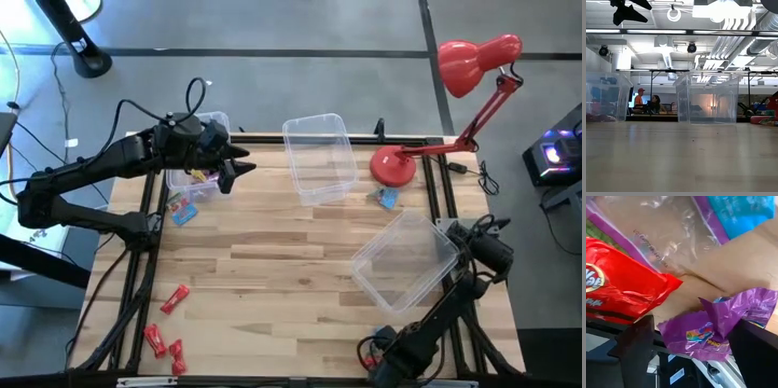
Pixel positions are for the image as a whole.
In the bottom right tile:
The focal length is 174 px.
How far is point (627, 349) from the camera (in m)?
0.06
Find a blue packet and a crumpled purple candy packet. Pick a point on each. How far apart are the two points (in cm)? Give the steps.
Blue packet: pixel (743, 209), depth ≈ 6.2 cm
Crumpled purple candy packet: pixel (719, 324), depth ≈ 8.9 cm
Gap across the image ≈ 4.6 cm
Depth gap = 8.9 - 6.2 = 2.7 cm
Total distance = √(gap across the image² + depth gap²) = √(4.6² + 2.7²) = 5.3 cm
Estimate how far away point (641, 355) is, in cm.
7.8
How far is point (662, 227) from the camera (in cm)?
6.6
